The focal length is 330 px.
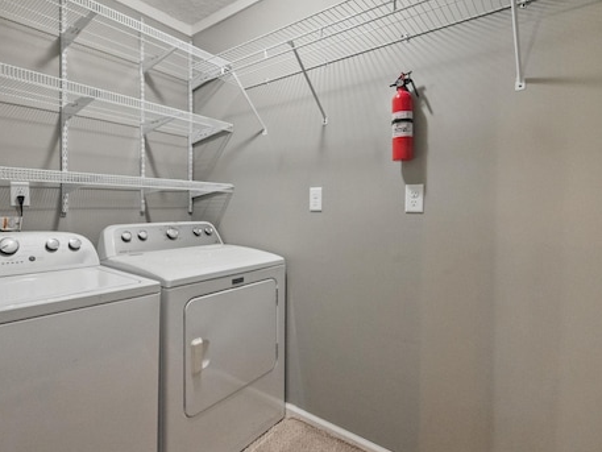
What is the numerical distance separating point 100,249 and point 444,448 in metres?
1.85

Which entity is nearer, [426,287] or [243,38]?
[426,287]

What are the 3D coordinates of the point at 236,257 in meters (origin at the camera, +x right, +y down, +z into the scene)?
(-0.35, 0.16, 1.74)

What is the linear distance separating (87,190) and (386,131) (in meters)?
1.68

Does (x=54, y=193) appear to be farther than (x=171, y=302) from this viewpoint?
Yes

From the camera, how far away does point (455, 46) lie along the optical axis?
1371 mm

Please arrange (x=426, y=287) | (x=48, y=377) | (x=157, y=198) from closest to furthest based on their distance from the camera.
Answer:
(x=48, y=377)
(x=426, y=287)
(x=157, y=198)

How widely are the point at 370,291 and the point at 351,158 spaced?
2.19ft

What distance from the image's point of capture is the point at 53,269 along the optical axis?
1.38 m

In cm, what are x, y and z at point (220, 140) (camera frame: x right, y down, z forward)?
(-57, -60, 223)

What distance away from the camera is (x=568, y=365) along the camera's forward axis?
1.25 m

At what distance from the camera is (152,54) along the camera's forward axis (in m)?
2.07

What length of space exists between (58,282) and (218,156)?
1.32m

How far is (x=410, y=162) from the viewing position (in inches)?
59.6

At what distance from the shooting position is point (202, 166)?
7.71 feet

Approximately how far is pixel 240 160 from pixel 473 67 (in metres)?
1.35

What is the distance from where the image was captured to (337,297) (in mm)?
1762

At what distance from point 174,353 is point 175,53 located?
1882 mm

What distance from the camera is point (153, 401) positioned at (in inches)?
49.0

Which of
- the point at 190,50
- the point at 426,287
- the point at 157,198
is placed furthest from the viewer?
the point at 157,198

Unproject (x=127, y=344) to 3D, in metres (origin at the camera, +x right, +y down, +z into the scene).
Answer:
(-0.61, 0.41, 1.14)

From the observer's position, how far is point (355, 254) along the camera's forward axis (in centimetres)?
170
